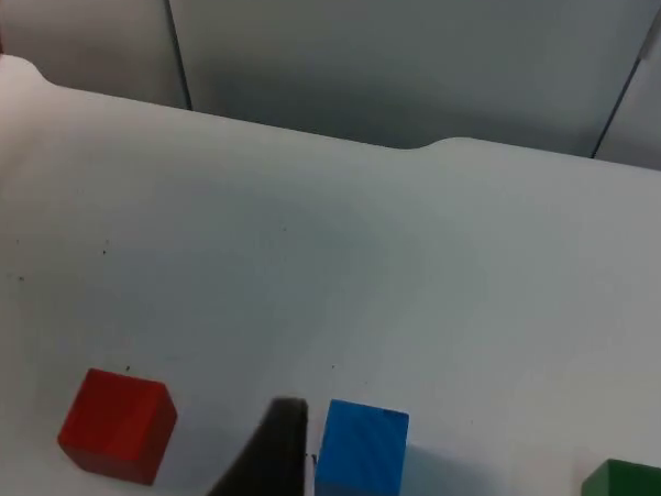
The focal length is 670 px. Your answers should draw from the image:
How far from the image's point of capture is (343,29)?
1.943 feet

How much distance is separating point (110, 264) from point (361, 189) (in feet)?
0.708

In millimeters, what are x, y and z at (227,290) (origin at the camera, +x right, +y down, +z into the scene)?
(-80, 33, 516)

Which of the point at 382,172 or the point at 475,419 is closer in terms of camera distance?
the point at 475,419

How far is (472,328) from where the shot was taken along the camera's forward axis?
49.9cm

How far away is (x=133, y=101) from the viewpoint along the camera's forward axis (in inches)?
25.36

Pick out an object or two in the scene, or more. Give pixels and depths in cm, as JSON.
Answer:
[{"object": "blue cube", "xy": [361, 451], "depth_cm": 38.9}]

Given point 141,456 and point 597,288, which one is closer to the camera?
point 141,456

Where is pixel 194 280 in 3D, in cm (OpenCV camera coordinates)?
(-10.6, 2.6, 52.1)

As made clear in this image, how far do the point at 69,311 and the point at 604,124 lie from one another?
1.578ft

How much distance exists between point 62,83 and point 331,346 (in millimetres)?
448

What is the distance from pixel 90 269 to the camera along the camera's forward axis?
0.526 meters

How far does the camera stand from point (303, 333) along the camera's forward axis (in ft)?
1.619

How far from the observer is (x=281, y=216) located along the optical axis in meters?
0.562

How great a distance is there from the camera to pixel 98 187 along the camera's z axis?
57.8cm

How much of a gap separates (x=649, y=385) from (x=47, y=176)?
0.506 meters

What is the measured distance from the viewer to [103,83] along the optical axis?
71.2 centimetres
